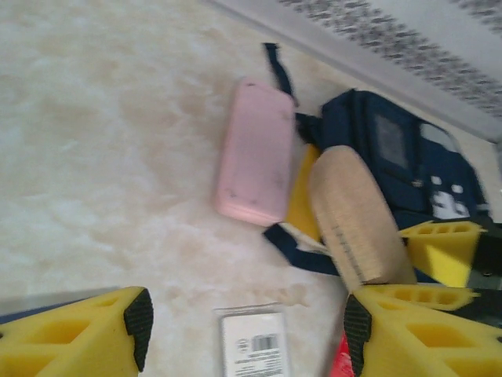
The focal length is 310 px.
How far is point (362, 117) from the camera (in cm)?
44.4
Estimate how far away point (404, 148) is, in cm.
48.9
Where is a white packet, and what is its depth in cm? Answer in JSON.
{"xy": [252, 345], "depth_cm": 32.6}
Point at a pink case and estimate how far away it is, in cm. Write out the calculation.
Position in the image: (258, 161)
Edges: (223, 146), (290, 158)
Size in pixels = √((290 - 223)² + (158 - 146)²) = 68 px
True size ≈ 9.2 cm
Depth = focal length × true size / size in pixels = 310 × 9.2 / 68 = 41.9 cm
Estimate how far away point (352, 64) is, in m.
0.620
